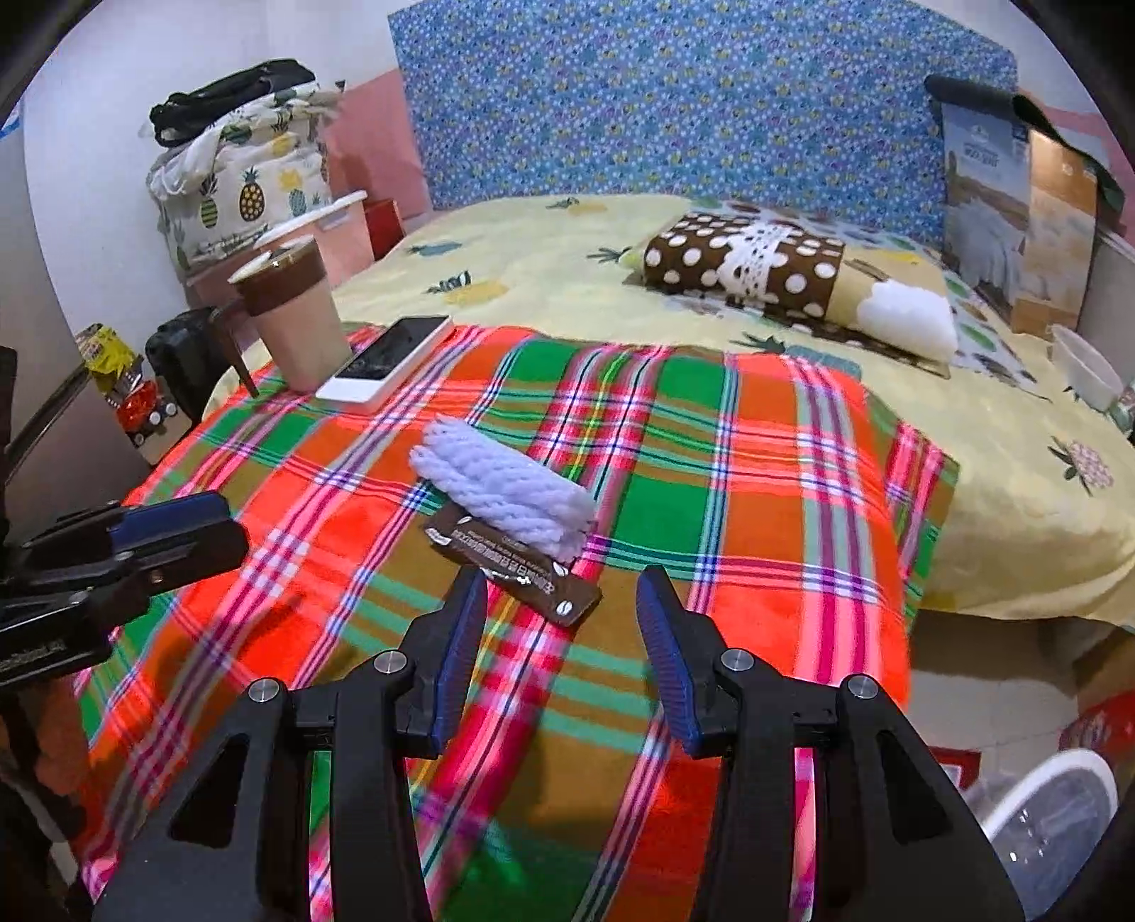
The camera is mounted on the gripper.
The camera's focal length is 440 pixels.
Question: Say how far the plaid cloth at [735, 471] is from the brown wrapper at [522, 571]. (in cm)
Answer: 12.8 centimeters.

Question: Does the width of the brown wrapper at [522, 571] exceed 1 centimeter? Return a boolean.
Answer: True

Question: The brown wrapper at [522, 571] or the plaid cloth at [735, 471]: which one is farther away from the camera?
Answer: The plaid cloth.

